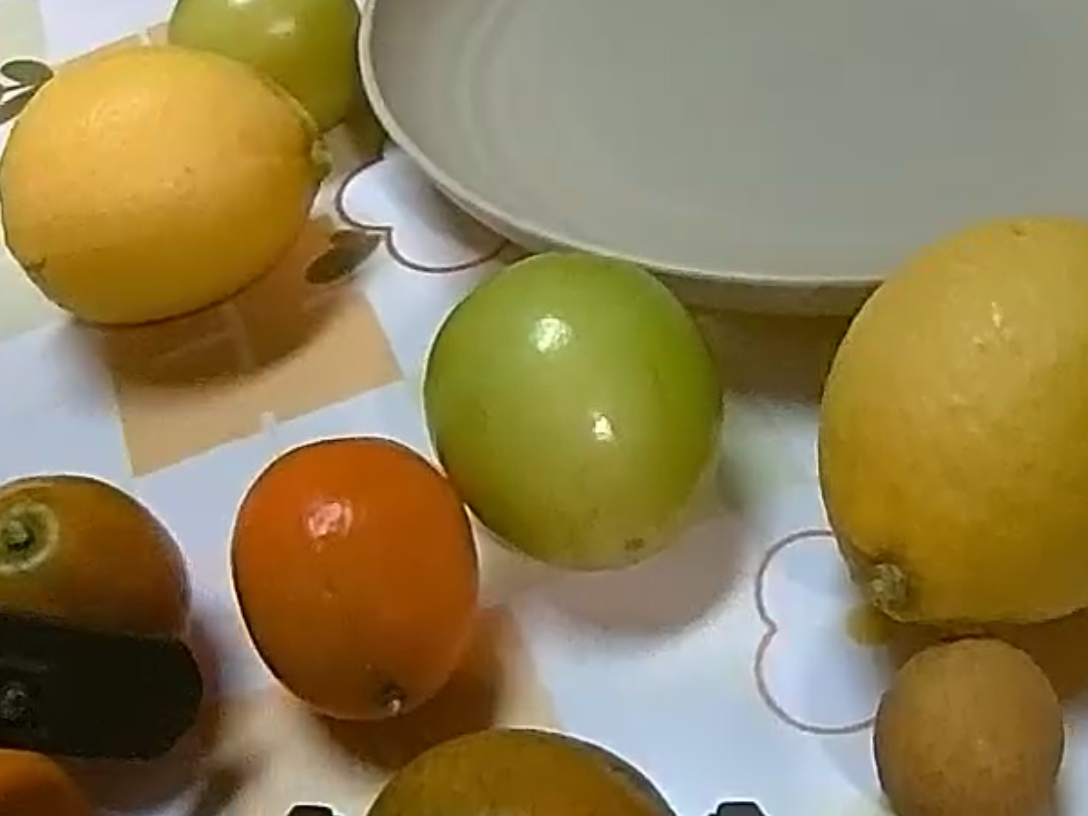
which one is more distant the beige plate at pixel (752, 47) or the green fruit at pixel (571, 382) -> beige plate
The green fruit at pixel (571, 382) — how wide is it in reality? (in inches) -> 1.7
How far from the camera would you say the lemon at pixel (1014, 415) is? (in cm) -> 16.9
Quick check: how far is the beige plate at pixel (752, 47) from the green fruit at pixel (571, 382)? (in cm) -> 13.7
